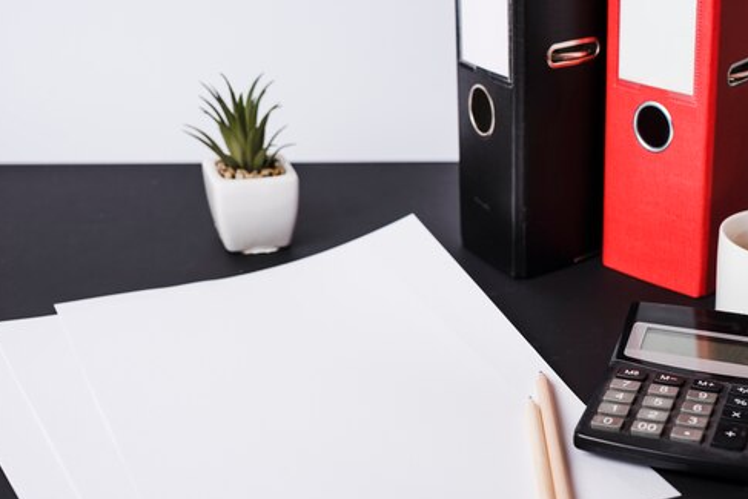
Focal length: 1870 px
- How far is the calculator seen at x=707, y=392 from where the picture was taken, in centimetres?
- 98.8 centimetres
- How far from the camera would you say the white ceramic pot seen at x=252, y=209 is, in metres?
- 1.204 metres
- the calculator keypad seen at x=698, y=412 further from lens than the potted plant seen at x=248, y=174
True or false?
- false
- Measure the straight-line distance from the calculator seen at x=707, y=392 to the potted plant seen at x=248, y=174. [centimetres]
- 37.4 centimetres
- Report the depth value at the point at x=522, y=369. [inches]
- 41.5 inches
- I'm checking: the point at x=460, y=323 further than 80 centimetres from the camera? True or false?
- true
